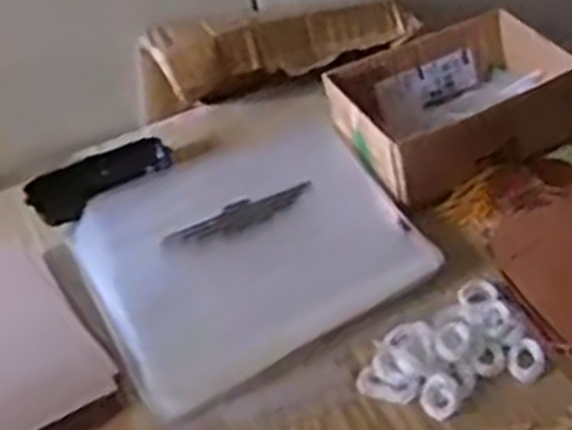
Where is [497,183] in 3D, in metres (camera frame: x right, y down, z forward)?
(0.174, -0.025, 0.785)

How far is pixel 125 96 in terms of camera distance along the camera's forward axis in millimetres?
903

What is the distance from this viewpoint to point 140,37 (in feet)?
2.906

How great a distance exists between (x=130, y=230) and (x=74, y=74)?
165mm

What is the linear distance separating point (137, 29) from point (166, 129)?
92 mm

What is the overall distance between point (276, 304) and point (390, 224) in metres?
0.104

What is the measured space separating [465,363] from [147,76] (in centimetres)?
40.7

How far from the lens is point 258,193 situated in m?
0.811

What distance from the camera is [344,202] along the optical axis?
782mm

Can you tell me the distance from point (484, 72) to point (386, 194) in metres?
0.191

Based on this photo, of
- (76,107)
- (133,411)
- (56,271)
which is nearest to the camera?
(133,411)

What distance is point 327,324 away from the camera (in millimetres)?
711

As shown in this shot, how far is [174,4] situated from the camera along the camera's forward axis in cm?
89.4

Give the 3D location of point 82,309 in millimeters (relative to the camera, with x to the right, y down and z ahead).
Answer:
(-140, 65, 750)

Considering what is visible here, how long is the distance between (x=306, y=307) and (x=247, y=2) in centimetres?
33.6

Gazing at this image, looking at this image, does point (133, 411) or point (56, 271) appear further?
point (56, 271)

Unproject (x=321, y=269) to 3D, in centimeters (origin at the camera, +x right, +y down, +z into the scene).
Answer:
(2.9, 4.1, 74.3)

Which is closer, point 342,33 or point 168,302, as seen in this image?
point 168,302

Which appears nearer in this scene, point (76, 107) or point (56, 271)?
point (56, 271)

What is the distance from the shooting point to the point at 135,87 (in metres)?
0.900

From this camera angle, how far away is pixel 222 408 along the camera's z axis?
68.1 cm

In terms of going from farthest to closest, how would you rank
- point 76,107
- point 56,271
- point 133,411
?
point 76,107 → point 56,271 → point 133,411

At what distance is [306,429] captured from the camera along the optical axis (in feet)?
2.153
